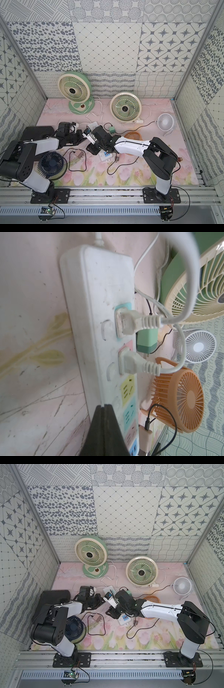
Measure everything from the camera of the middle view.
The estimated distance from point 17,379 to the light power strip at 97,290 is 3.3 inches.
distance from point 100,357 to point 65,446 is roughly 3.7 inches
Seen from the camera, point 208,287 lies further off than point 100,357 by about 4.8 inches.
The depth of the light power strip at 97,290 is 3.8 inches.
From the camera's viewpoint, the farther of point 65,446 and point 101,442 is point 65,446.
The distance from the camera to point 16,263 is 2.9 inches.
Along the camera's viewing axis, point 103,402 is 4.9 inches out.
